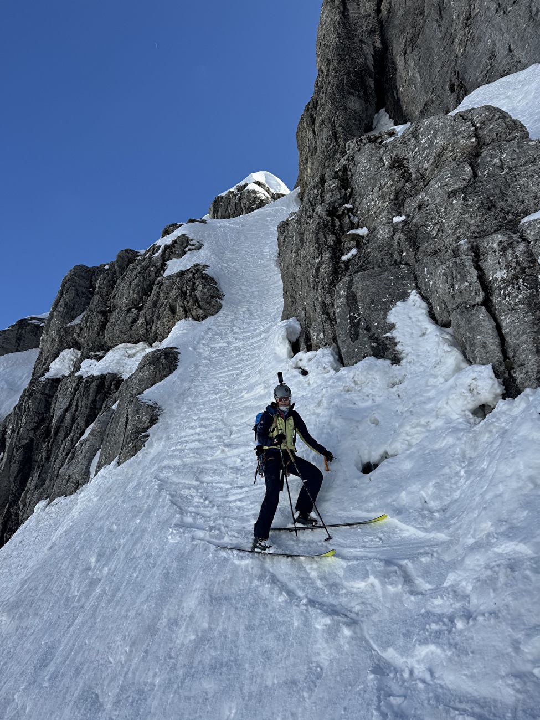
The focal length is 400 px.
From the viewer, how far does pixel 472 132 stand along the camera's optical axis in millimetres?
12203

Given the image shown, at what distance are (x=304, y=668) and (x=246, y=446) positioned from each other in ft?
24.1

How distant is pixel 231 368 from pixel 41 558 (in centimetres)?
1018

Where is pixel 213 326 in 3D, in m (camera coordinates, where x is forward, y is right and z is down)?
(24.33, -3.44, -2.04)

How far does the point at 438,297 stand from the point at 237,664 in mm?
8915

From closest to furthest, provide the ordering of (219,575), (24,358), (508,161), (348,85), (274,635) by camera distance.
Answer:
1. (274,635)
2. (219,575)
3. (508,161)
4. (348,85)
5. (24,358)

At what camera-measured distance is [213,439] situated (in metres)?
12.8

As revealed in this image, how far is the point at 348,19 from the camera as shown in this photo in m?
35.9

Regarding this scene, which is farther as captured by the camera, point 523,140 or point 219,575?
point 523,140

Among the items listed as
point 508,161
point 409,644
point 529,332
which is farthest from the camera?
point 508,161

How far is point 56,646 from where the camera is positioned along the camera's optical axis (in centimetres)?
620

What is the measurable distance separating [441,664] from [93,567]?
23.4 ft

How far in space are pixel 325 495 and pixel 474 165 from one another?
10.4m

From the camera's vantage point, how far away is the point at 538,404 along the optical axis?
5906 mm

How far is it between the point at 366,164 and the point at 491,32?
510 inches

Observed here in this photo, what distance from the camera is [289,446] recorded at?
7395 mm

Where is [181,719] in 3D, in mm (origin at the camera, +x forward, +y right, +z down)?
(4137, -911, 3723)

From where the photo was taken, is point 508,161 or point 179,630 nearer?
point 179,630

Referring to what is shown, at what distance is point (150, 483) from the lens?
11.2m

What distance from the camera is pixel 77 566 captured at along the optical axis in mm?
8539

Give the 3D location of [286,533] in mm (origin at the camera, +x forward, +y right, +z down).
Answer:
(6859, 276, 2970)

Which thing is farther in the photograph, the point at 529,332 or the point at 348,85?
the point at 348,85

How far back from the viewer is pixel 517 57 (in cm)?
1958
